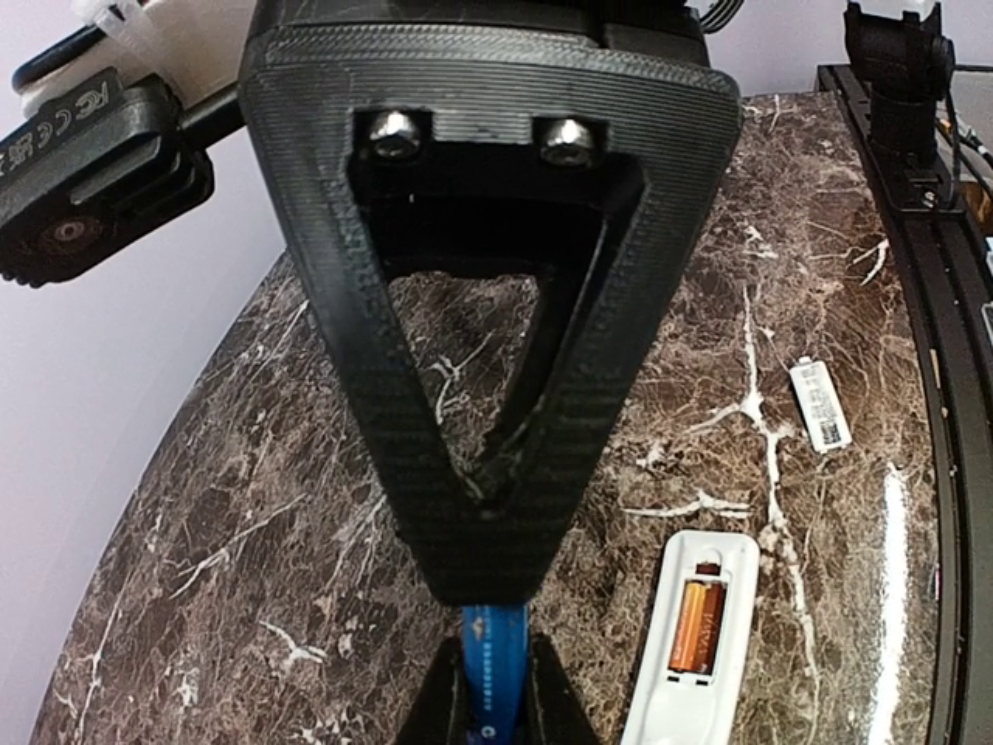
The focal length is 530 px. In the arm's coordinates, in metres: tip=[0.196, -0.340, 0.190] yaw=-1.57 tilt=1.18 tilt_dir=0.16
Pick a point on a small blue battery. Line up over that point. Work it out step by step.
Small blue battery: at (494, 629)
Spot straight below the gripper: (626, 711)
Error right in the picture ≈ 0.010 m (measured in the arm's xy plane; from this camera angle, the point appears left of the landing spot)
Error up in the picture ≈ -0.001 m
Picture right, in the arm's axes = (cos(yaw), sin(yaw)) = (cos(-1.57), sin(-1.57)) = (0.001, -1.000)
Picture up, in the arm's axes = (-sin(yaw), cos(yaw)) = (1.000, 0.001)
Move = error right * picture right + error up * picture up = 0.010 * (0.001, -1.000) + (-0.001) * (1.000, 0.001) = (-0.001, -0.010) m
New position = tip + move = (0.196, -0.340) + (-0.001, -0.010) = (0.195, -0.350) m
Length of the move = sqrt((-0.001)^2 + (-0.010)^2) = 0.010 m
Already lined up (within 0.02 m)? 0.010 < 0.02, so yes
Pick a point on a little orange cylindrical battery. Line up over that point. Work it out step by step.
Little orange cylindrical battery: at (691, 613)
Spot straight below the gripper: (626, 711)
Error right in the picture ≈ 0.037 m
Error up in the picture ≈ 0.041 m
Picture right, in the arm's axes = (cos(yaw), sin(yaw)) = (cos(-1.57), sin(-1.57)) = (0.001, -1.000)
Picture up, in the arm's axes = (-sin(yaw), cos(yaw)) = (1.000, 0.001)
Move = error right * picture right + error up * picture up = 0.037 * (0.001, -1.000) + 0.041 * (1.000, 0.001) = (0.041, -0.037) m
New position = tip + move = (0.196, -0.340) + (0.041, -0.037) = (0.237, -0.377) m
Length of the move = sqrt(0.041^2 + (-0.037)^2) = 0.055 m
Already lined up (within 0.02 m)? 0.055 >= 0.02, so no
